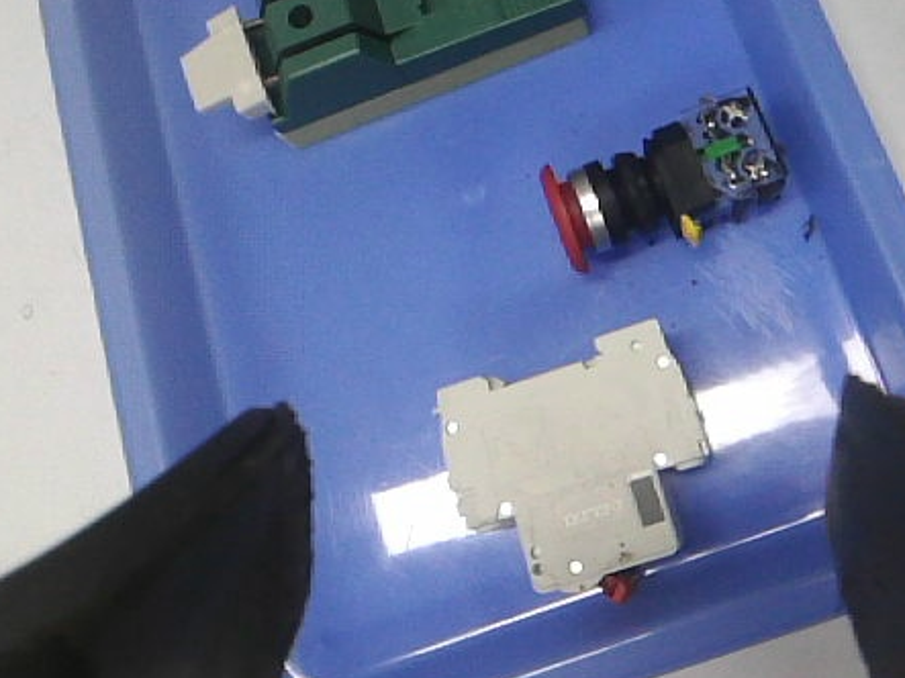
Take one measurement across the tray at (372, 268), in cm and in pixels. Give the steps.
Real size ≈ 26.1 cm
Opposite edges: (114, 388), (852, 88)
Size in pixels = sqrt((852 - 114)^2 + (388 - 88)^2) = 797 px
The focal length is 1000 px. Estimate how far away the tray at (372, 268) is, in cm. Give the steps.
Distance from the camera = focal length * real size / size in pixels = 1000 * 26.1 / 797 = 32.7 cm
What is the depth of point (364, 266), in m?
0.36
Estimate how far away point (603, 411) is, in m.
0.30
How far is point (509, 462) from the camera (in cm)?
29.9
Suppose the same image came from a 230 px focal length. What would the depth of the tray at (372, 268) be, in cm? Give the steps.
Distance from the camera = focal length * real size / size in pixels = 230 * 26.1 / 797 = 7.5 cm
